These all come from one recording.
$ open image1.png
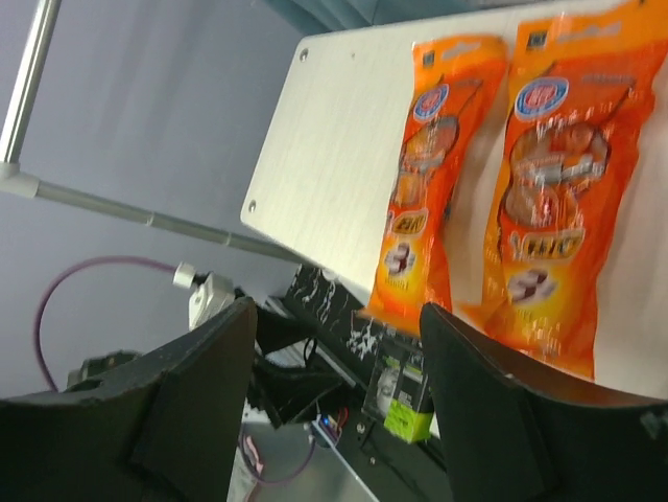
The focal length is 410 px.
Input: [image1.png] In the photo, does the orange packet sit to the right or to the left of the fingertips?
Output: right
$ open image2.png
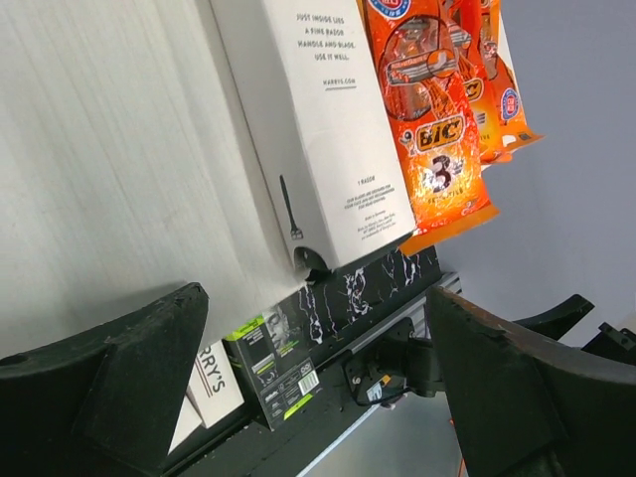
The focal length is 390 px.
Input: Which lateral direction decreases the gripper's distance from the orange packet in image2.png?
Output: right
